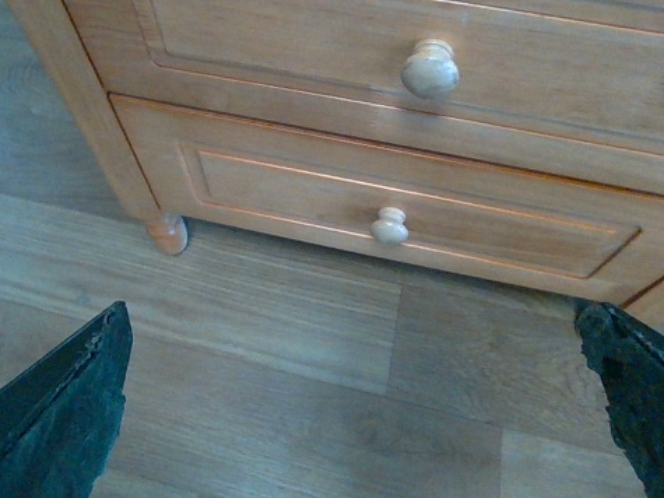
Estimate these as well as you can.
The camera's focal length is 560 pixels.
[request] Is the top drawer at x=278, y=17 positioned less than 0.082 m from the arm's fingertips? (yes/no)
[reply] no
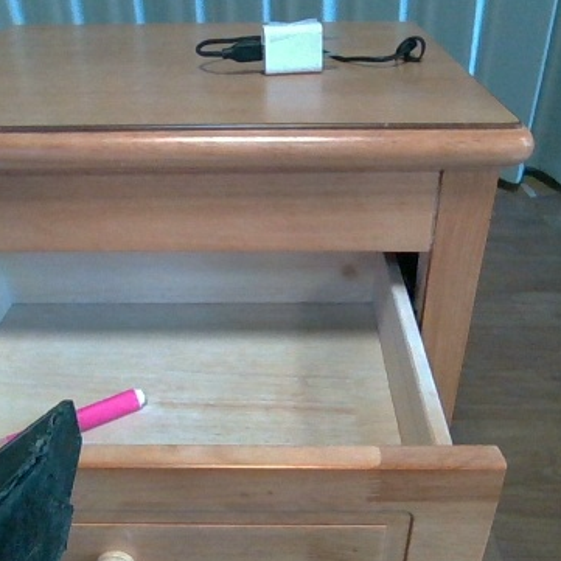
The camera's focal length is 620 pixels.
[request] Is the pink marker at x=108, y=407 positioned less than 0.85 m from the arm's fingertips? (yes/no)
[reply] yes
